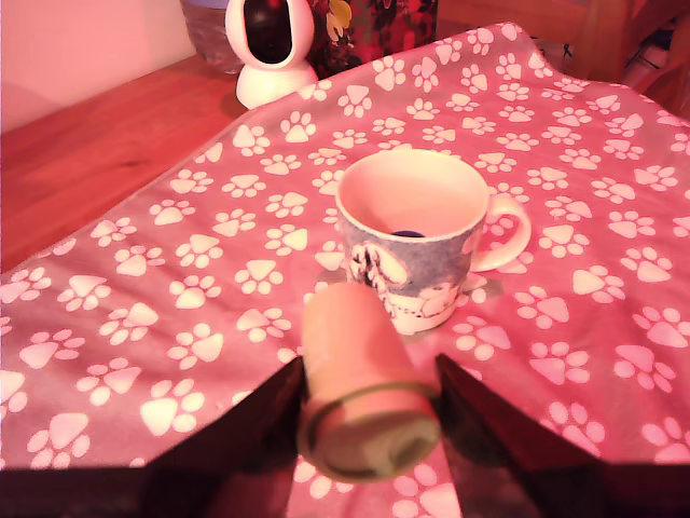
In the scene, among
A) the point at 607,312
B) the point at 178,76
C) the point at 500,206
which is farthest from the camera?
the point at 178,76

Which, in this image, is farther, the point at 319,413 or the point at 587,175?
the point at 587,175

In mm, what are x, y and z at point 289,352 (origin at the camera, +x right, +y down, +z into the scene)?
(-34, 51, 278)

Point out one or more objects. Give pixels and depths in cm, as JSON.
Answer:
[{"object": "coffee cup", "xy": [415, 243], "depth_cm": 23.6}, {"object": "pale coffee capsule", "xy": [361, 383], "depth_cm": 9.4}]

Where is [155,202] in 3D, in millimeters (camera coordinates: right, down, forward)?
(-152, -48, 385)

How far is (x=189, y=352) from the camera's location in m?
0.285

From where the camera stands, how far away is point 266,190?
398 millimetres

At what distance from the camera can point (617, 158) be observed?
16.41 inches

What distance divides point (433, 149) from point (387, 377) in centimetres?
37.0

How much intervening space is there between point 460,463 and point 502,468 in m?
0.024

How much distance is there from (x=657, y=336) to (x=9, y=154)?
0.537 meters

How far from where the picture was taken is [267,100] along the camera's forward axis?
46.6cm

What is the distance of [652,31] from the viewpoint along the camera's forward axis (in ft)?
2.114

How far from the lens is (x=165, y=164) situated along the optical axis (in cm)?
43.3

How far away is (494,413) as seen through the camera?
93 millimetres

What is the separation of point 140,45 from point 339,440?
586mm

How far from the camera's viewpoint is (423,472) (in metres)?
0.233

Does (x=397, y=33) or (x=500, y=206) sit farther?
(x=397, y=33)
